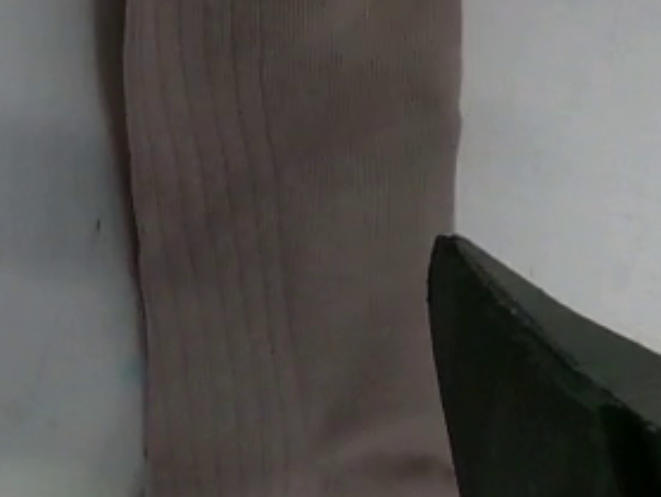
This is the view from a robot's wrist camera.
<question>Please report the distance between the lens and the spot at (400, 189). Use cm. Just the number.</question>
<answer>22</answer>
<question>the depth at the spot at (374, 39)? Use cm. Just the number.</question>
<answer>21</answer>
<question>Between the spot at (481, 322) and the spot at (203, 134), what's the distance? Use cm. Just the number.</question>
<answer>10</answer>
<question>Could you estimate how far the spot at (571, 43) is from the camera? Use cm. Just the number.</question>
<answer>23</answer>
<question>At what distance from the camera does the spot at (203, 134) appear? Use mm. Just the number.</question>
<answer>197</answer>
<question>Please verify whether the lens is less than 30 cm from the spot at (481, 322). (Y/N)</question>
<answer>Y</answer>
